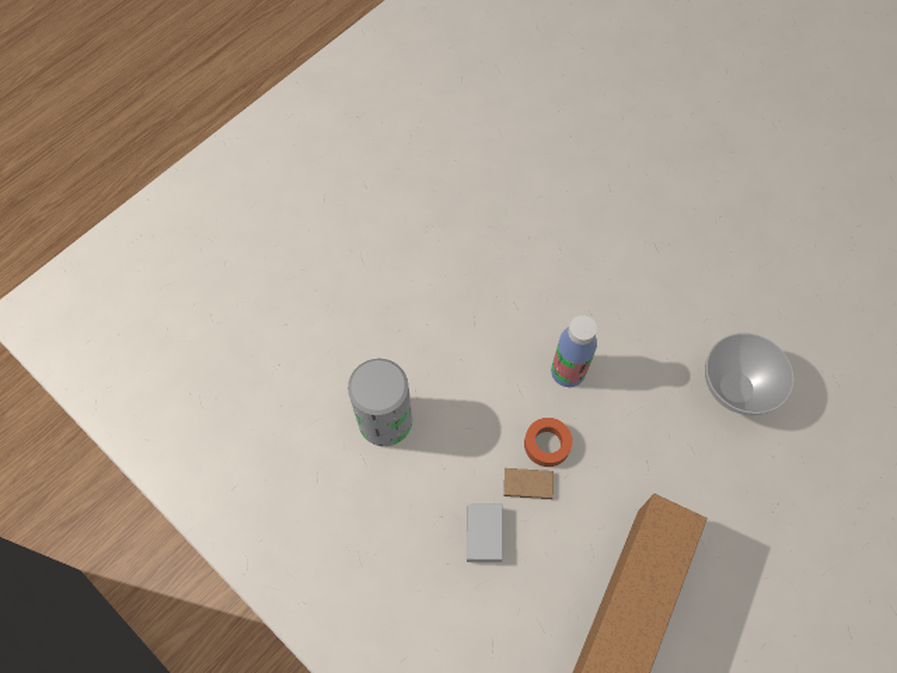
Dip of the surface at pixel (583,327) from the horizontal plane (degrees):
0 degrees
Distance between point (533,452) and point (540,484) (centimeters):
3.8 cm
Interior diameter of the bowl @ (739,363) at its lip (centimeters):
9.9 cm
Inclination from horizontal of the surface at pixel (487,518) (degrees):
0 degrees
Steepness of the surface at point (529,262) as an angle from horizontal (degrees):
0 degrees
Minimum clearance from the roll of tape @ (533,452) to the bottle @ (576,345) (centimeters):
5.1 cm
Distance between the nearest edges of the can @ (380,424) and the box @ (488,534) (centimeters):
11.1 cm
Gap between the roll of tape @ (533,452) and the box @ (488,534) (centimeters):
6.8 cm
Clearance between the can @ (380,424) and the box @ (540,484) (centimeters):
12.2 cm
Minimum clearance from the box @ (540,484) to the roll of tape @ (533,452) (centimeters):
0.6 cm
